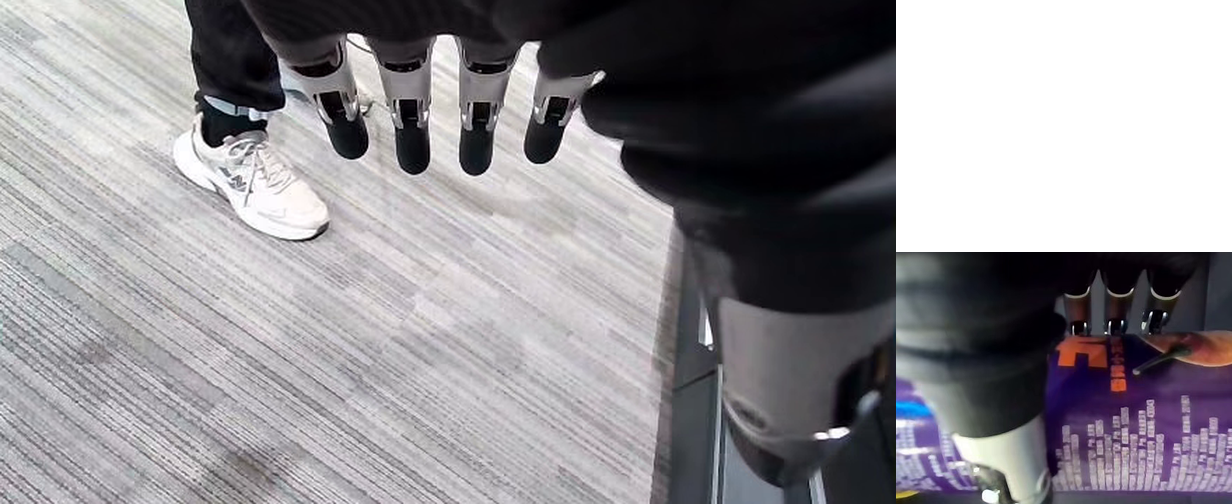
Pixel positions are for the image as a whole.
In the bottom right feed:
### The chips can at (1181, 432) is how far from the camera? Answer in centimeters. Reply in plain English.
Roughly 8.1 cm.

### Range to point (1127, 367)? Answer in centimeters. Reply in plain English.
Looks like 9.0 cm.

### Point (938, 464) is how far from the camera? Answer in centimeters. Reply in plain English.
Roughly 9.5 cm.

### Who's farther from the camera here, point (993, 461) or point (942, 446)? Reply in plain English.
point (942, 446)

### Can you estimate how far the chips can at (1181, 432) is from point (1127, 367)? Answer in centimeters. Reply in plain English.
About 3.2 cm apart.

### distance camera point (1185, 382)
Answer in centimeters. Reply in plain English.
It's about 8.4 cm away.

